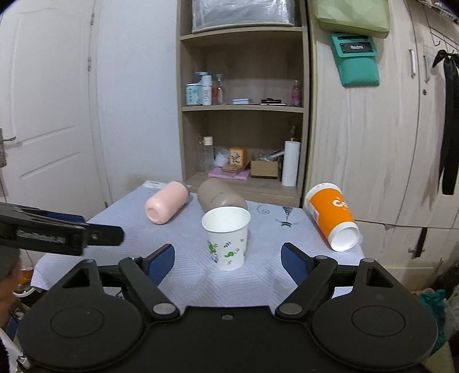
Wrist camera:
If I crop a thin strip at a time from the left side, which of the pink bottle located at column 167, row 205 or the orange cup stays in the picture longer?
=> the orange cup
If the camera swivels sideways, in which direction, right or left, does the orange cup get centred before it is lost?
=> right
